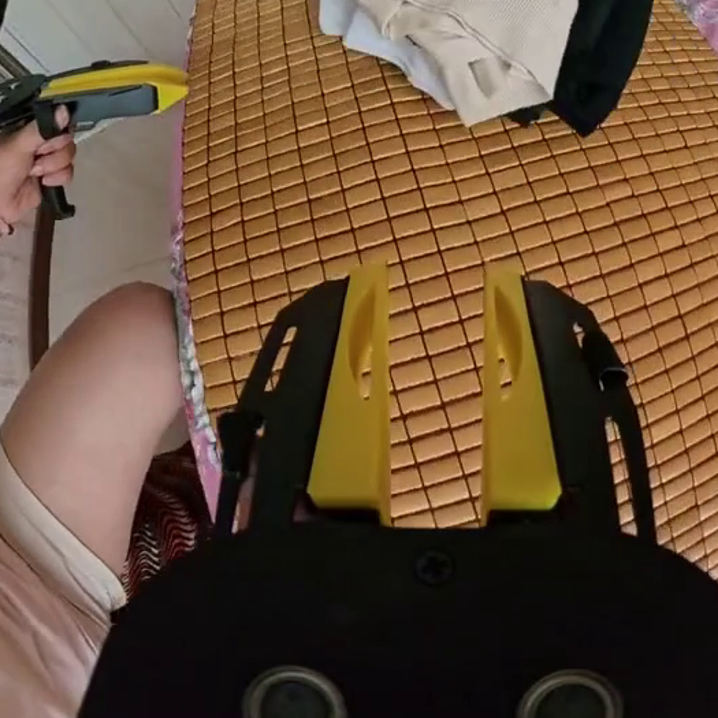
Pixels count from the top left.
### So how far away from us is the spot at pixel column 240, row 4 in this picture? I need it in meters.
0.469

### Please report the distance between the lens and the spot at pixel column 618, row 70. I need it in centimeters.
25.1

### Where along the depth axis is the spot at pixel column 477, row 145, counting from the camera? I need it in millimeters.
385

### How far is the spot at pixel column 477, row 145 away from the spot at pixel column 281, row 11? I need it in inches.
16.4

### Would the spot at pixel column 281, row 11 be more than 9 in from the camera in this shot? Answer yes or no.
yes

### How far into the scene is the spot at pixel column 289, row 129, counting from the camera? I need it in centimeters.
43.2

